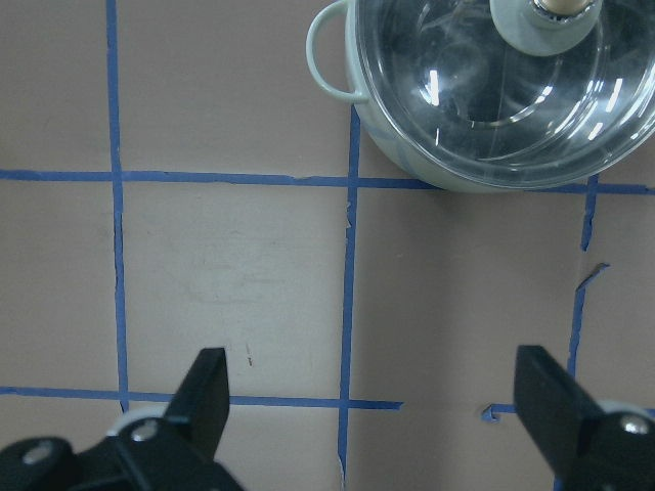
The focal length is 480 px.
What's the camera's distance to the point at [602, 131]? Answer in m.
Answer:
0.361m
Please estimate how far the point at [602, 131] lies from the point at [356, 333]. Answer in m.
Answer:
0.290m
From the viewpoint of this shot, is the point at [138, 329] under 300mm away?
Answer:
no
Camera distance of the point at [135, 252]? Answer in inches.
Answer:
19.4in
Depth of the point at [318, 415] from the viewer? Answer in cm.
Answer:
51.3cm
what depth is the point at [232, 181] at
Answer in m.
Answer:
0.481m
